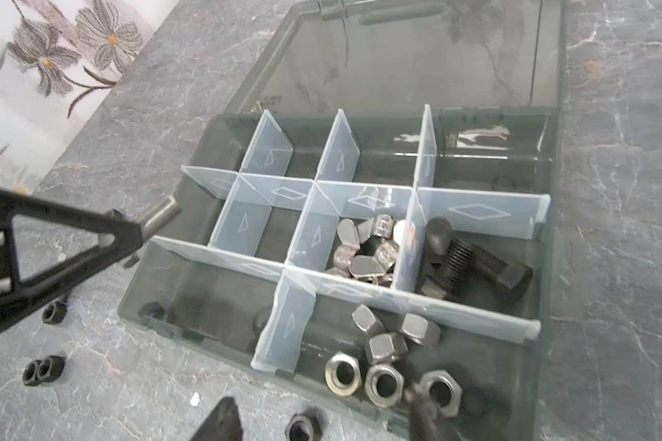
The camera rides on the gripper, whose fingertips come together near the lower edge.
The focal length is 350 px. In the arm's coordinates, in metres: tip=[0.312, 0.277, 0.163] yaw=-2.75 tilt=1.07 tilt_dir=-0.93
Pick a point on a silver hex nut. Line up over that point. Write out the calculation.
Silver hex nut: pixel (420, 329)
Where the gripper would land: (417, 432)
Error right in the image ~ 0.014 m
Error up in the image ~ 0.050 m
Image right, in the arm's axes = (cos(yaw), sin(yaw)) = (cos(-2.75), sin(-2.75)) = (-0.924, -0.382)
Image up, in the arm's axes = (-sin(yaw), cos(yaw)) = (0.382, -0.924)
Move = error right * image right + error up * image up = 0.014 * (-0.924, -0.382) + 0.050 * (0.382, -0.924) = (0.006, -0.052) m
Goal = tip + move = (0.312, 0.277) + (0.006, -0.052) = (0.318, 0.225) m
Distance to move = sqrt(0.006**2 + (-0.052)**2) = 0.052 m
Lined up already (within 0.02 m)? 0.052 >= 0.02, so no
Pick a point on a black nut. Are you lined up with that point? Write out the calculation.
Black nut: pixel (50, 368)
Where the gripper would land: (417, 432)
Error right in the image ~ -0.345 m
Error up in the image ~ 0.056 m
Image right, in the arm's axes = (cos(yaw), sin(yaw)) = (cos(-2.75), sin(-2.75)) = (-0.924, -0.382)
Image up, in the arm's axes = (-sin(yaw), cos(yaw)) = (0.382, -0.924)
Move = error right * image right + error up * image up = -0.345 * (-0.924, -0.382) + 0.056 * (0.382, -0.924) = (0.340, 0.080) m
Goal = tip + move = (0.312, 0.277) + (0.340, 0.080) = (0.652, 0.357) m
Distance to move = sqrt(0.340**2 + 0.080**2) = 0.349 m
Lined up (within 0.02 m)? 0.349 >= 0.02, so no
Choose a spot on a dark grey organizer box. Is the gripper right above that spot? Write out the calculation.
Dark grey organizer box: pixel (461, 58)
Where the gripper would land: (417, 432)
Error right in the image ~ 0.082 m
Error up in the image ~ 0.280 m
Image right, in the arm's axes = (cos(yaw), sin(yaw)) = (cos(-2.75), sin(-2.75)) = (-0.924, -0.382)
Image up, in the arm's axes = (-sin(yaw), cos(yaw)) = (0.382, -0.924)
Move = error right * image right + error up * image up = 0.082 * (-0.924, -0.382) + 0.280 * (0.382, -0.924) = (0.031, -0.290) m
Goal = tip + move = (0.312, 0.277) + (0.031, -0.290) = (0.343, -0.013) m
Distance to move = sqrt(0.031**2 + (-0.290)**2) = 0.292 m
Lined up (within 0.02 m)? 0.292 >= 0.02, so no
